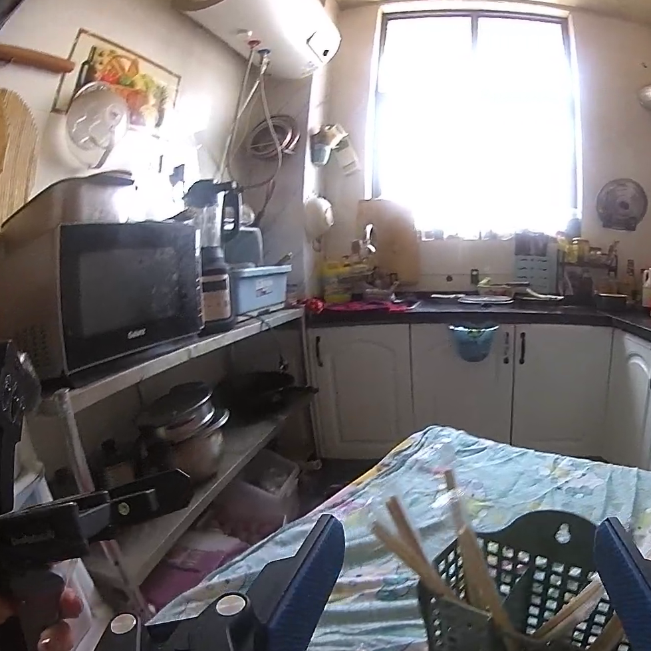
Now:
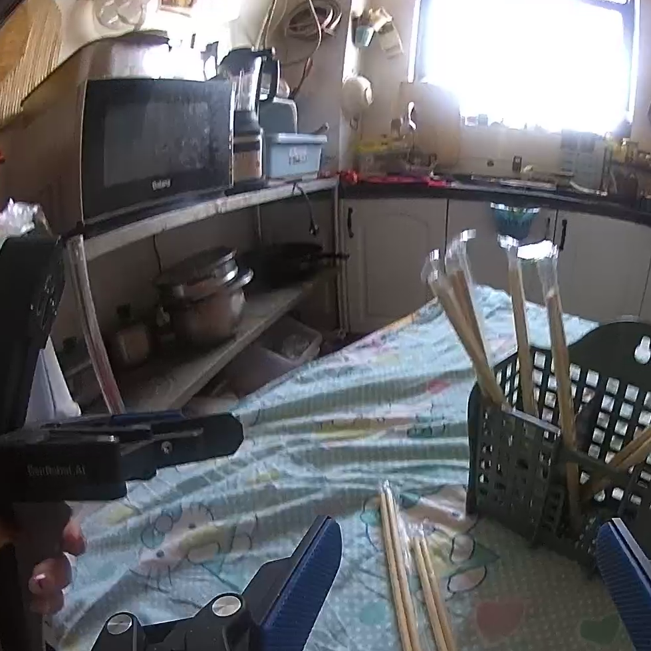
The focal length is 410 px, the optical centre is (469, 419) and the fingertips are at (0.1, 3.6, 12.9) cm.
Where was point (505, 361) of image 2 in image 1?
[445, 551]
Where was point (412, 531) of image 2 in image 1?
out of view
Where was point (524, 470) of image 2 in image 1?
[473, 633]
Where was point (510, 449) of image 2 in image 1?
[458, 620]
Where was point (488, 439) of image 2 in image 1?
[437, 616]
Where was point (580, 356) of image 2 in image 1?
[511, 540]
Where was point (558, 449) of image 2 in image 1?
[491, 627]
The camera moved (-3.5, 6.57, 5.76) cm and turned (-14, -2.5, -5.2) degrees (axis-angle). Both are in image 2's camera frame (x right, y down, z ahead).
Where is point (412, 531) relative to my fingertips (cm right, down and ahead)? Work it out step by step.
In image 1: out of view, so can't triangulate
Depth by eye ≈ 29.5 cm
Right of the camera ≈ -4.2 cm
Down from the camera ≈ 8.3 cm
Offset = (right, down, depth) − fingertips = (-4.2, 8.3, 29.5) − (0.1, 3.6, 12.9) = (-4.3, 4.7, 16.6) cm
Between the fingers? no
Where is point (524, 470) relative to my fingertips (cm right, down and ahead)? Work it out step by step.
In image 1: (473, 633)
Lens distortion: too large to triangulate
Depth by eye ≈ 26.6 cm
Right of the camera = (x − centre x) × depth ÷ focal length = (524 − 469) × 26.6 ÷ 410 = 3.6 cm
Down from the camera = (y − centre y) × depth ÷ focal length = (470 − 419) × 26.6 ÷ 410 = 3.3 cm
Offset = (right, down, depth) − fingertips = (3.6, 3.3, 26.6) − (0.1, 3.6, 12.9) = (3.5, -0.3, 13.7) cm
Between the fingers? no
